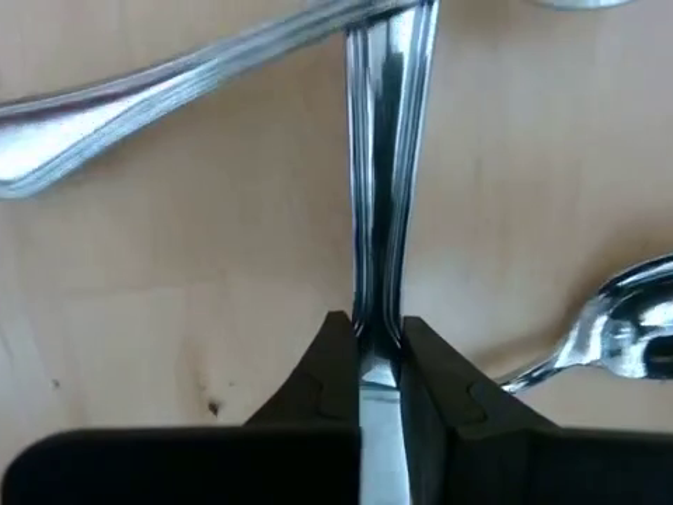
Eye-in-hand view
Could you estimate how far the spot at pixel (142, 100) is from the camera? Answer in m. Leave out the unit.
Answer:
0.104
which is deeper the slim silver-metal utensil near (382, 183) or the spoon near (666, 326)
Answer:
spoon
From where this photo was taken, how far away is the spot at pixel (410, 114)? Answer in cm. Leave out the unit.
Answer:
9.5
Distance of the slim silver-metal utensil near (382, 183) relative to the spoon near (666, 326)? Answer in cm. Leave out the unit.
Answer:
8.6
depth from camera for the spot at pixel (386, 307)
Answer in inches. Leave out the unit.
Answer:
4.0
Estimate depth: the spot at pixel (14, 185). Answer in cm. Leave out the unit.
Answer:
11.2
